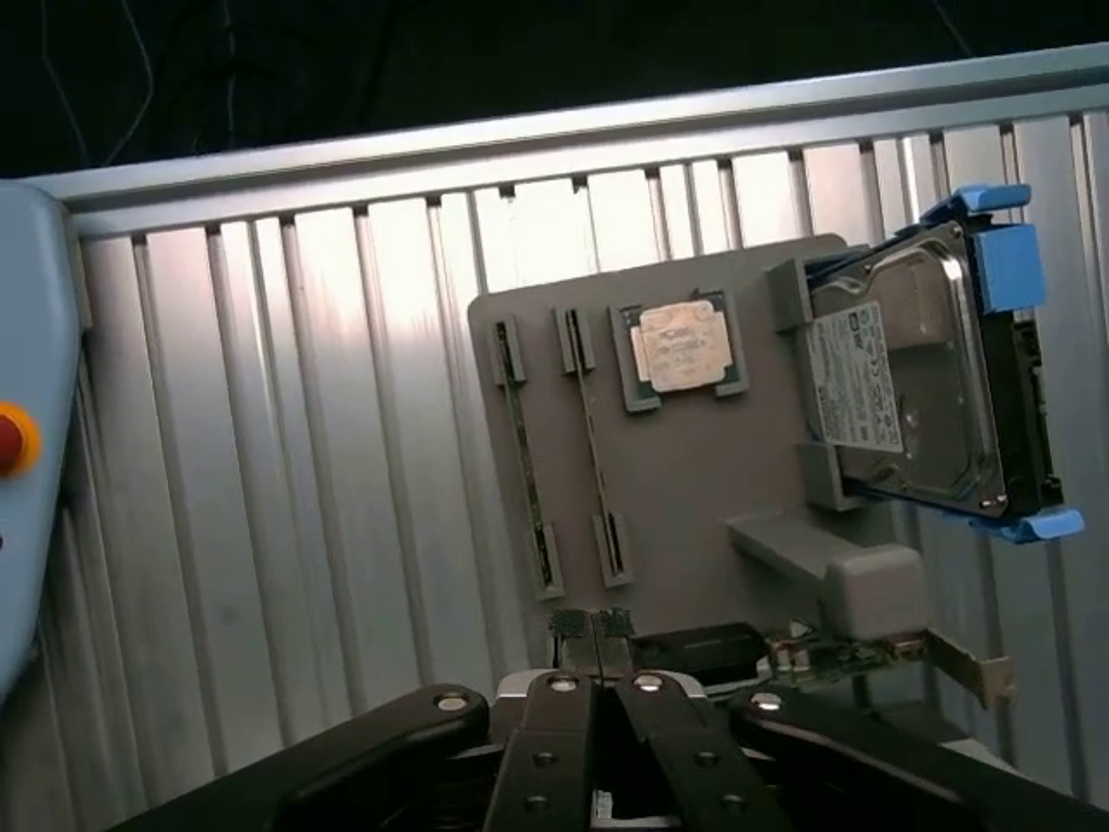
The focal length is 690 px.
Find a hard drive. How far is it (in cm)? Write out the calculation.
Location: (926, 371)
Endpoints: (913, 230), (941, 506)
Apparent size = sqrt((941 - 913)**2 + (506 - 230)**2) = 277 px
True size ~ 10.3 cm
Depth = focal length * true size / apparent size = 690 * 10.3 / 277 = 25.7 cm
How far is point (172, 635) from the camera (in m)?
0.368
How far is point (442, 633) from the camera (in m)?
0.370
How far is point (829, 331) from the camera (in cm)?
31.5
